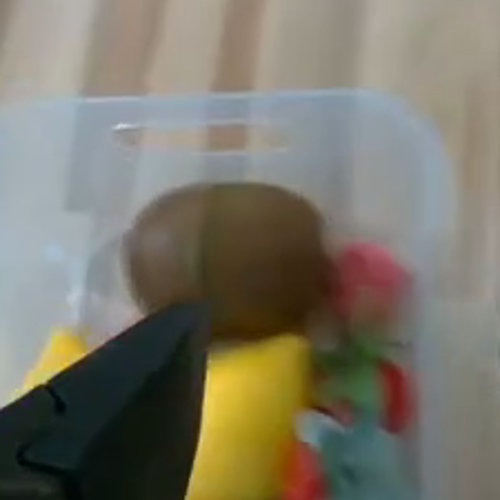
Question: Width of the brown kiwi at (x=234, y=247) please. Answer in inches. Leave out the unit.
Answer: 2.5

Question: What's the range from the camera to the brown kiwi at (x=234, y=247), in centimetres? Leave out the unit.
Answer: 21.2

